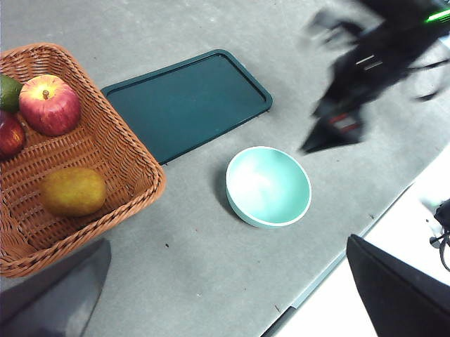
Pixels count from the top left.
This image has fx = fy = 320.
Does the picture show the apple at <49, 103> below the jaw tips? No.
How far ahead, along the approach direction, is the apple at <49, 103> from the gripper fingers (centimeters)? 29.1 centimeters from the fingertips.
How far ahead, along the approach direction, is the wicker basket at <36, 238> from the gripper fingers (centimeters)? 21.5 centimeters from the fingertips.
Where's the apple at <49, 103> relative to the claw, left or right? Left.
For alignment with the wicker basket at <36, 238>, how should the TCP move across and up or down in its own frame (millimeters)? Shift 225 millimeters left and 135 millimeters down.
